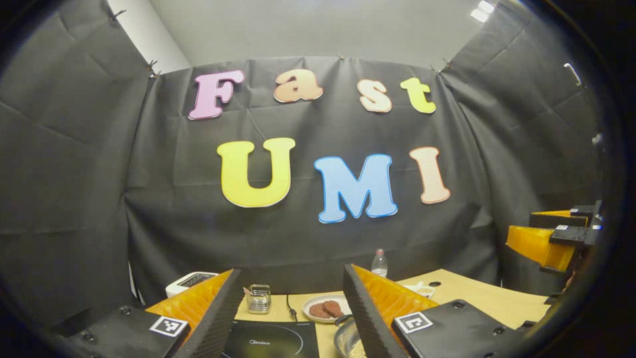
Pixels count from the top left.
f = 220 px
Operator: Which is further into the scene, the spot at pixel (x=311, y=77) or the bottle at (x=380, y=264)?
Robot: The spot at pixel (x=311, y=77).
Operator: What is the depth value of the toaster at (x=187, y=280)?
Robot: About 0.548 m.
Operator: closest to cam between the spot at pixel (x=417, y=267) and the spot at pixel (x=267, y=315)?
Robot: The spot at pixel (x=267, y=315).
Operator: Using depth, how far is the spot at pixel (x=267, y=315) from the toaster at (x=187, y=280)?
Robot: About 0.325 m.
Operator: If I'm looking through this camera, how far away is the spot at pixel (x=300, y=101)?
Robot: About 1.027 m.
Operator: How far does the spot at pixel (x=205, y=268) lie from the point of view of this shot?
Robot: About 0.786 m.
